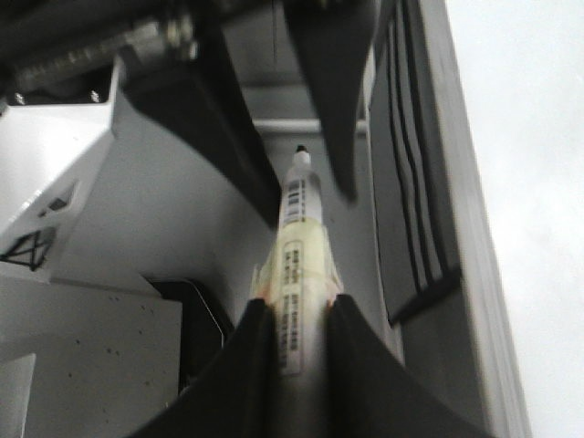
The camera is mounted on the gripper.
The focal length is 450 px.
Q1. What is the depth value of the point at (222,26)?
[1] 5 centimeters
[2] 10 centimeters
[3] 7 centimeters
[4] 14 centimeters
A1. [4] 14 centimeters

Q2. Estimate how far from the lens the point at (7,191) is.
[1] 44 centimeters
[2] 21 centimeters
[3] 30 centimeters
[4] 14 centimeters
A2. [1] 44 centimeters

Q3. Say which is nearer to the lens: the point at (110,52) or the point at (197,185).
[1] the point at (197,185)
[2] the point at (110,52)
A3. [2] the point at (110,52)

